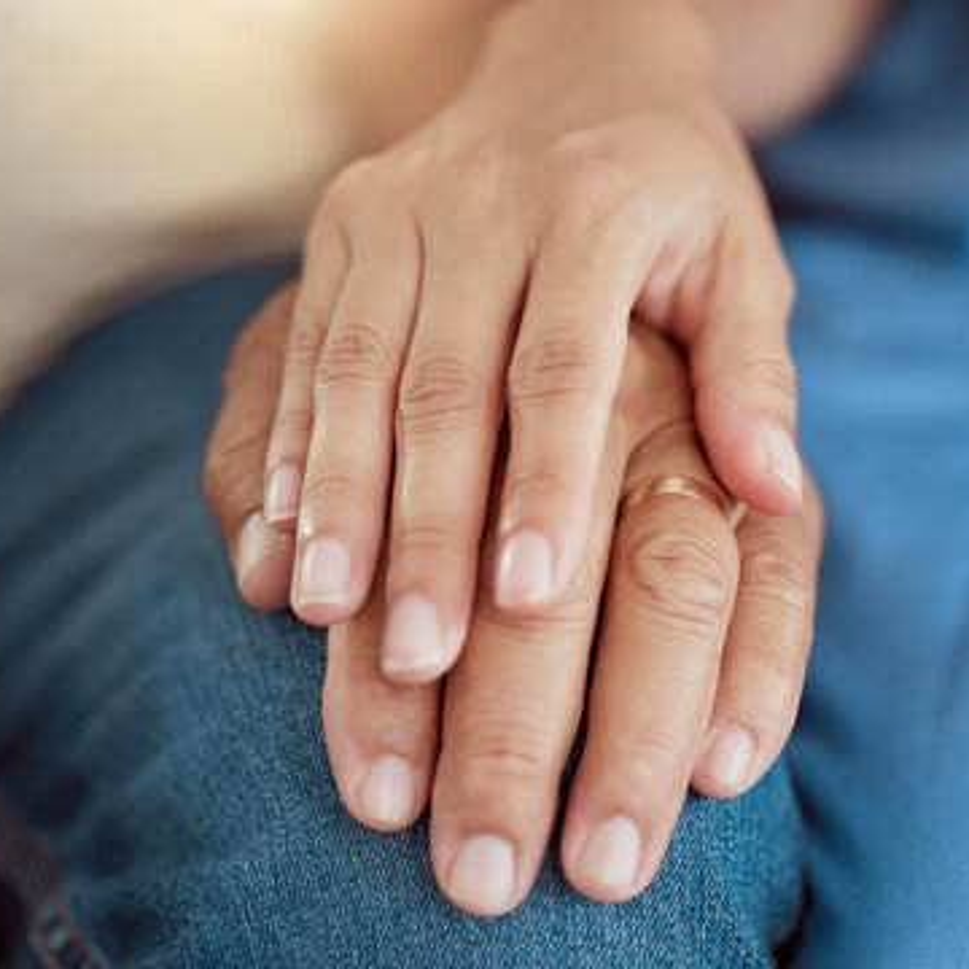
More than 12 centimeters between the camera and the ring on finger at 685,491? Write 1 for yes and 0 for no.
1
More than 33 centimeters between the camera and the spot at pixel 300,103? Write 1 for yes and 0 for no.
1
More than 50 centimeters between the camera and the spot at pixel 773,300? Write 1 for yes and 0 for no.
0
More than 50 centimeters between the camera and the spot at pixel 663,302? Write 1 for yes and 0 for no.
0
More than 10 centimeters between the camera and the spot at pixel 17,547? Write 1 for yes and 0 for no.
1
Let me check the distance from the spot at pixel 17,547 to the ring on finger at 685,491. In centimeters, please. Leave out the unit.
17.1
